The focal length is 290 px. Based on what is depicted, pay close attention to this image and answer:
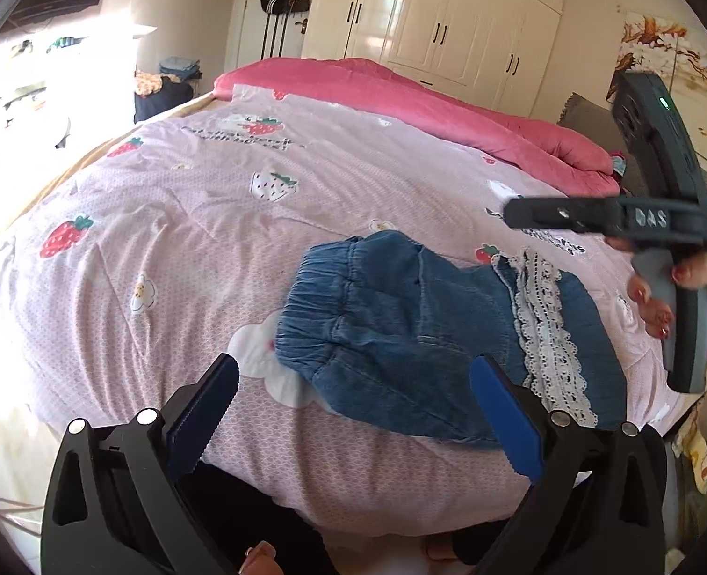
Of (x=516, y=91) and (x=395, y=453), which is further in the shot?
(x=516, y=91)

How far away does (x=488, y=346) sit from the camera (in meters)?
0.207

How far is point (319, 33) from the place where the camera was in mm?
1811

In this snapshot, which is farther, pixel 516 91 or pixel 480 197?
pixel 516 91

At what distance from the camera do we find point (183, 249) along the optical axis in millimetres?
230

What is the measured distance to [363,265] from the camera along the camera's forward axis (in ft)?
0.633

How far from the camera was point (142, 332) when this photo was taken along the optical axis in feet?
0.548

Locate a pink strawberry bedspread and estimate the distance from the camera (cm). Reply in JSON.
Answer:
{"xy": [176, 224], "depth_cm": 24.8}

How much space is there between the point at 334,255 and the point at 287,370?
0.084 m

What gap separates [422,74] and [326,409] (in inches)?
113.26

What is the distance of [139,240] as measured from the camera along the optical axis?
21.6 cm

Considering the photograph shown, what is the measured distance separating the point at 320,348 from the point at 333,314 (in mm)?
23

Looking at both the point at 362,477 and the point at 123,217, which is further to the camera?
the point at 123,217

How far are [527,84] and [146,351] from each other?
131.92 inches

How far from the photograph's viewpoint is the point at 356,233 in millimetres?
311

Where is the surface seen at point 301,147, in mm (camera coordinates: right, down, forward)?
(-89, -241, 451)

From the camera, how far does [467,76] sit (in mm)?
2034

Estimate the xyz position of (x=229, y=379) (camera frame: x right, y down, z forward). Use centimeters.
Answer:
(-4.6, 3.5, 9.7)
